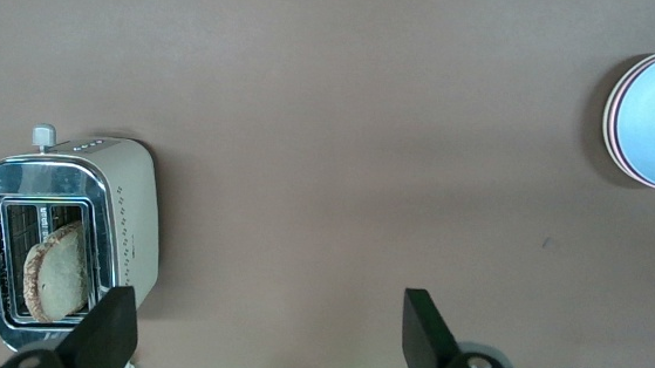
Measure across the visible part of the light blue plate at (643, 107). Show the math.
True span ~ 14.8 cm
Edge pixels: (642, 72), (642, 176)
Span in the image = 176 - 72 = 104 px
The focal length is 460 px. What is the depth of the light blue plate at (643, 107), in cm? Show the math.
Depth = focal length * true span / span in the image = 460 * 14.8 / 104 = 65.5 cm
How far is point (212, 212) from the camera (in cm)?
69.8
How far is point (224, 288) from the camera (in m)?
0.717
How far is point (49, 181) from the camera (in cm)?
51.1
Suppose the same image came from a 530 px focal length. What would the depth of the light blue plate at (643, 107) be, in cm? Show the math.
Depth = focal length * true span / span in the image = 530 * 14.8 / 104 = 75.4 cm
